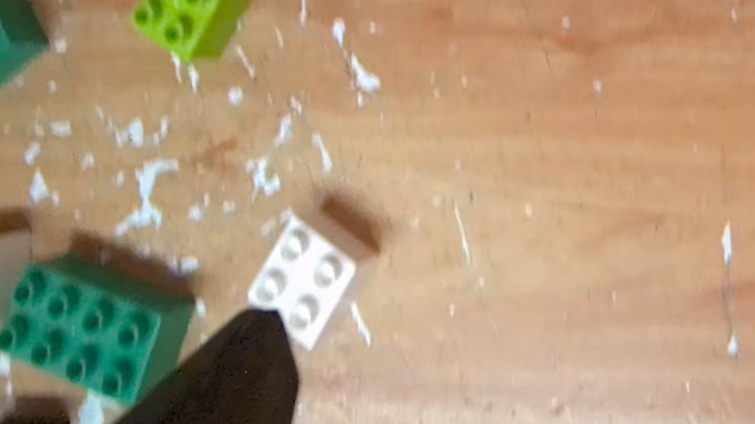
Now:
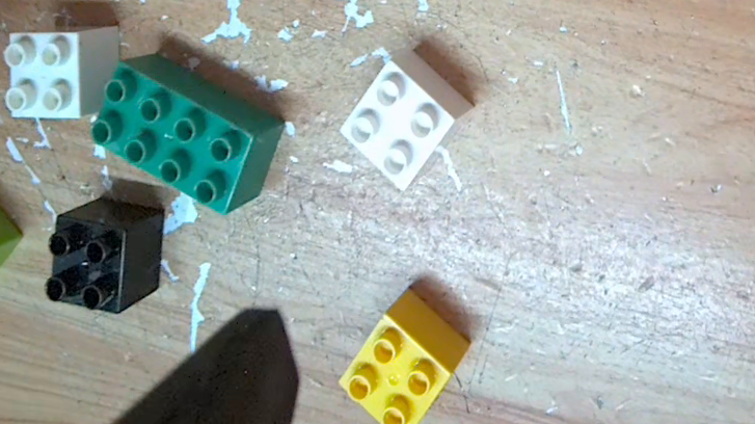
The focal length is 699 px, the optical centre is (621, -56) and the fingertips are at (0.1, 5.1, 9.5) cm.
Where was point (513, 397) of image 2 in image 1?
out of view
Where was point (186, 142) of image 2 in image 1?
[93, 336]
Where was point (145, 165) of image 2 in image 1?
[50, 367]
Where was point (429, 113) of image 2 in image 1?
[331, 263]
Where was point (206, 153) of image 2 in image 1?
[112, 343]
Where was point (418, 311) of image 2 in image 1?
out of view
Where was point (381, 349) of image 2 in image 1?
out of view
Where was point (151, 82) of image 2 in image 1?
[59, 278]
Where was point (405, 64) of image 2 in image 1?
[310, 221]
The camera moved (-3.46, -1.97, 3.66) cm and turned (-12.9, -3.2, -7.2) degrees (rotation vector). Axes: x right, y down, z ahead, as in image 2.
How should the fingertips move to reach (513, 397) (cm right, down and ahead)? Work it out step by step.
Match in image 1: out of view, so can't triangulate
Depth ≈ 26.4 cm
Right of the camera ≈ -4.1 cm
Down from the camera ≈ 16.0 cm
Offset = (right, down, depth) − fingertips = (-4.1, 16.0, 26.4) − (0.1, 5.1, 9.5) = (-4.2, 10.9, 16.9) cm
If I closed now, would that point be between the fingertips? no
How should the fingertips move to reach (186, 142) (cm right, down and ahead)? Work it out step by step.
Match in image 1: (93, 336)
Lens distortion: small, but non-square pixels can throw off triangulation
Depth ≈ 25.9 cm
Right of the camera ≈ -16.1 cm
Down from the camera ≈ 6.9 cm
Offset = (right, down, depth) − fingertips = (-16.1, 6.9, 25.9) − (0.1, 5.1, 9.5) = (-16.2, 1.8, 16.4) cm
If I closed now, would that point be between the fingertips? no
